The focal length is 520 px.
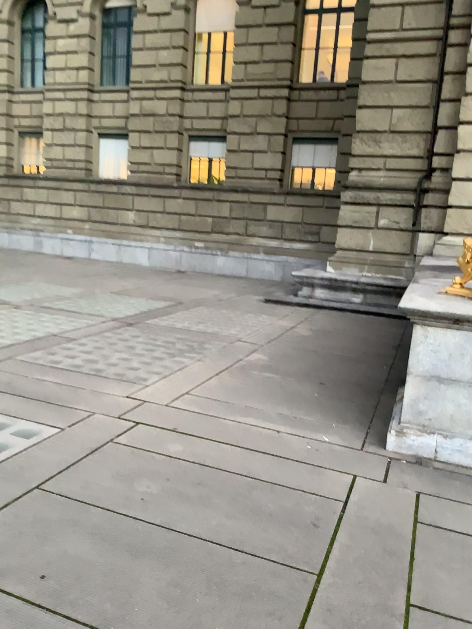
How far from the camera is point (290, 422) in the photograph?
14.5ft

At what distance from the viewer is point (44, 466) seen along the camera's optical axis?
10.8 ft

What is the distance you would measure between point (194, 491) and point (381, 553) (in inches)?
43.8

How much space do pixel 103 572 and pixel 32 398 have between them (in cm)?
238

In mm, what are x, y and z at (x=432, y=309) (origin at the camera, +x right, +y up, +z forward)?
(1450, -15, 3830)

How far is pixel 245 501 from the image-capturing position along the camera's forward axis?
309 centimetres

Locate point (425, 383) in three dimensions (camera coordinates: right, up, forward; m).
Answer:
(1.43, -0.57, 3.93)

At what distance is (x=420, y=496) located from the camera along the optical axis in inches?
131

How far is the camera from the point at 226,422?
4305 millimetres

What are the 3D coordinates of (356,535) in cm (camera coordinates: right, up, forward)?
(65, -123, 281)

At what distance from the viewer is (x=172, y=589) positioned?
2289mm

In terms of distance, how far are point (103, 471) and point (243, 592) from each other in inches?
52.3

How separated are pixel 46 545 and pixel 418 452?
2.65 metres

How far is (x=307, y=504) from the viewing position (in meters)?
3.11

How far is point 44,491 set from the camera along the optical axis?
3002 millimetres

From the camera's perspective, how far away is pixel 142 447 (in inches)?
145
